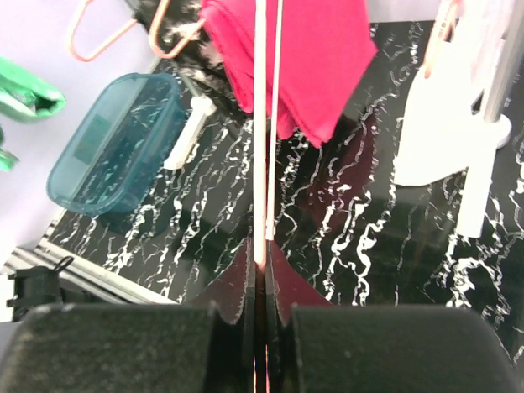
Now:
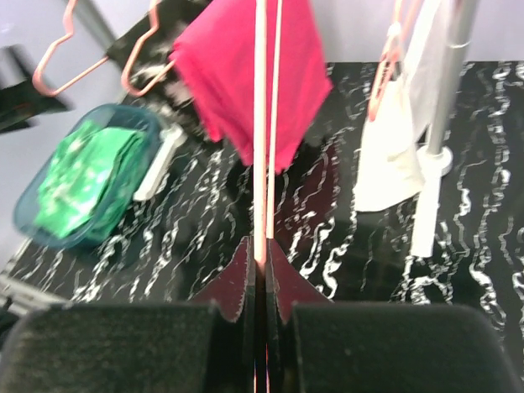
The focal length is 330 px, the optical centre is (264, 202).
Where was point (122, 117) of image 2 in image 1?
[153, 84]
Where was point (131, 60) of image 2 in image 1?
[158, 17]
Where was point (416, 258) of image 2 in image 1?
[461, 237]
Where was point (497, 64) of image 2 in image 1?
out of view
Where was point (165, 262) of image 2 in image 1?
[194, 232]
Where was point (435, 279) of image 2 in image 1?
[482, 261]
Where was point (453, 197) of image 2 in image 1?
[508, 172]
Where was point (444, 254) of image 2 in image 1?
[495, 235]
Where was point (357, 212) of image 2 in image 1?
[396, 187]
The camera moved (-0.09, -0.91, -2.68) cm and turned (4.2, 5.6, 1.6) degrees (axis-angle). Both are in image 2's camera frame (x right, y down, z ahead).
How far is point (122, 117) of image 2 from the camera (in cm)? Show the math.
Same point in image 1: (153, 84)
Lens distortion: small
With the camera's turn undone = (153, 84) rotated by (-4.2, -5.6, -1.6) degrees = (116, 110)
Parallax in y = 110 - 117 = -7 px, too small to triangulate
Estimated depth ≈ 82.7 cm
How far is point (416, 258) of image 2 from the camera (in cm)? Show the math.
Same point in image 1: (461, 237)
Lens distortion: small
With the camera's turn undone = (461, 237) rotated by (-4.2, -5.6, -1.6) degrees = (422, 254)
Parallax in x = 422 - 416 = 6 px, too small to triangulate
Estimated depth ≈ 52.5 cm
